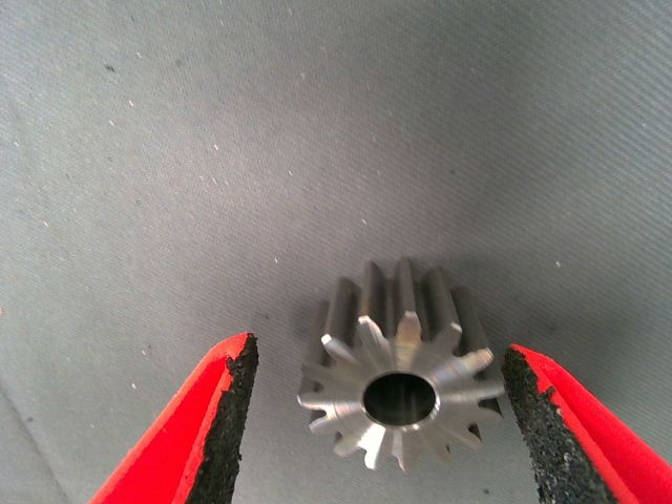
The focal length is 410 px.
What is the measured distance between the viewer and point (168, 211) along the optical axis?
93 millimetres

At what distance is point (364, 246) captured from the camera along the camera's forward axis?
0.305 feet

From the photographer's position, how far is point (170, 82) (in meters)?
0.081

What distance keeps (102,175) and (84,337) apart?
0.158 ft

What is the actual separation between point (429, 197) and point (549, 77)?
31 millimetres

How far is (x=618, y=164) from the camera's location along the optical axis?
0.081m

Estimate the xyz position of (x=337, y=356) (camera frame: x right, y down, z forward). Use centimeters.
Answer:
(-0.1, 2.0, 8.0)

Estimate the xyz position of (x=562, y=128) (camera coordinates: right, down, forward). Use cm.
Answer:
(4.3, -2.5, 7.9)

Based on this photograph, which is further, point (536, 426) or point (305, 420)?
point (305, 420)

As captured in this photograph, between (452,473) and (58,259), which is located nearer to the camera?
(58,259)

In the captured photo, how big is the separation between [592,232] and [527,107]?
31 millimetres

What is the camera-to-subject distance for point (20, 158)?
0.297 feet

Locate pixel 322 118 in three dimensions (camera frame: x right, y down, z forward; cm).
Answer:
(-0.4, -2.8, 8.2)

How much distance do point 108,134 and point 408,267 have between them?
7.1 cm

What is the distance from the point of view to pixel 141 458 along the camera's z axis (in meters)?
0.061

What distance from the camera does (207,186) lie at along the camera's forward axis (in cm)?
9.0

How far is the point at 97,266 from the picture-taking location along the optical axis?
3.96 inches

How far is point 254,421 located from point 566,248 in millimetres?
96

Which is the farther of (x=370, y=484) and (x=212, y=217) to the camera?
(x=370, y=484)

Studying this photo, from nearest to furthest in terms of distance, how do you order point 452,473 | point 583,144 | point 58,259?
point 583,144 < point 58,259 < point 452,473

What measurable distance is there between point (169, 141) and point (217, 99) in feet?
0.047

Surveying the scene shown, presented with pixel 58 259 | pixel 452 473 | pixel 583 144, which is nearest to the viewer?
pixel 583 144

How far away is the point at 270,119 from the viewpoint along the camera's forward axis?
83 mm
